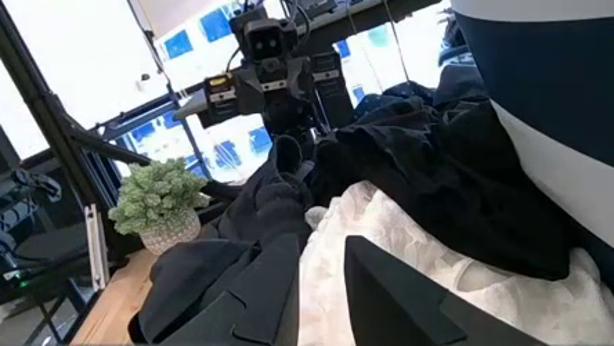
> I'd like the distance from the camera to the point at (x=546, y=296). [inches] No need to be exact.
Depth: 10 inches.
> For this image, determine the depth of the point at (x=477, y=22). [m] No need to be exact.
Approximately 0.24 metres.
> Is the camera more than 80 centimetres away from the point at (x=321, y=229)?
No
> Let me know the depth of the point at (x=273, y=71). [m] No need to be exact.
0.58 metres from the camera.
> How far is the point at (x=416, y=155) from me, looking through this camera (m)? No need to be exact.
I'd say 0.34 metres.
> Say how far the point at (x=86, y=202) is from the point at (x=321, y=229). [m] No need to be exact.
Around 0.55 metres.
